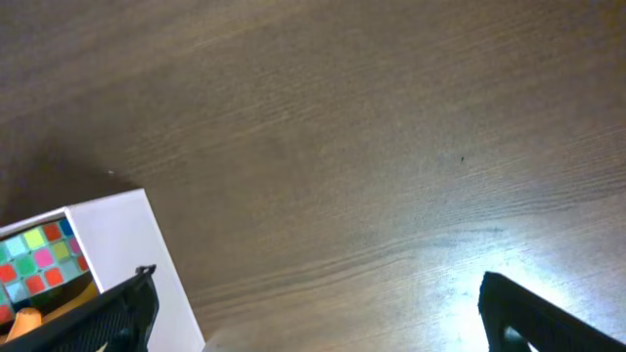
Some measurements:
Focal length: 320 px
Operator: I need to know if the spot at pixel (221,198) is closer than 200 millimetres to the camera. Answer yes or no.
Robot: No
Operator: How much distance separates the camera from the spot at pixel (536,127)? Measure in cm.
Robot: It's 31.4 centimetres away.
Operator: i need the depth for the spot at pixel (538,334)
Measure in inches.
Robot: Looks like 2.8 inches.
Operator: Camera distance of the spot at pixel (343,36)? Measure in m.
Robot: Somewhere near 0.311 metres.
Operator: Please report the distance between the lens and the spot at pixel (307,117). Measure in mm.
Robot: I'd say 320 millimetres.
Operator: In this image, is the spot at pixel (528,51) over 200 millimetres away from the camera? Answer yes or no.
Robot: Yes
